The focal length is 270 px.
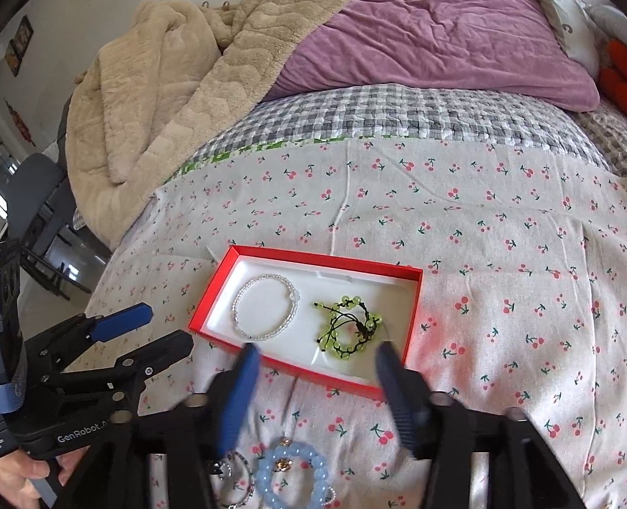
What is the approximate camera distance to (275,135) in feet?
1.320

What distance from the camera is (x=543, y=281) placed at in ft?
0.603

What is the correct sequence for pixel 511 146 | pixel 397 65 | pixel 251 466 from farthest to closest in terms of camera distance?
pixel 397 65
pixel 511 146
pixel 251 466

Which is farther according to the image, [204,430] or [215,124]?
[215,124]

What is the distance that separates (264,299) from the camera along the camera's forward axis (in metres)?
0.233

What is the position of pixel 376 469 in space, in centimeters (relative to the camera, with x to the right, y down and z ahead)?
(4.6, 15.8, 14.8)

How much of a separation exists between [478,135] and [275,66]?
41.9cm

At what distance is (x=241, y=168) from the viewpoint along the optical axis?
15.42 inches

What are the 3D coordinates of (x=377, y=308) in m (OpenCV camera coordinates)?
(0.048, 0.040, 0.194)

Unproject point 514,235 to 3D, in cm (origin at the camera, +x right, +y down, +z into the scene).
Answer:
(19.8, -2.4, 21.2)

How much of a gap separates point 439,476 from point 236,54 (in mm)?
724

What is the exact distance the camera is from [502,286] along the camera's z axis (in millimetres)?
198

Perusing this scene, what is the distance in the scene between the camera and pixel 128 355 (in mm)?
118

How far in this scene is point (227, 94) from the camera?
507mm

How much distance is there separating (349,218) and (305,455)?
23.5 centimetres

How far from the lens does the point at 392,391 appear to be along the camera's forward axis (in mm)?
83

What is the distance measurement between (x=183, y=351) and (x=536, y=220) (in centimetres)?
33.0

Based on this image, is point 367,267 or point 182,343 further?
point 367,267

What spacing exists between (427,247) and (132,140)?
2.354ft

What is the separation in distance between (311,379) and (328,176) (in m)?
0.251

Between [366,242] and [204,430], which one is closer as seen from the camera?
[204,430]

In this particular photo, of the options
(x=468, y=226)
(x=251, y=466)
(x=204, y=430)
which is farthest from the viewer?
(x=468, y=226)

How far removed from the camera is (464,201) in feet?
0.882
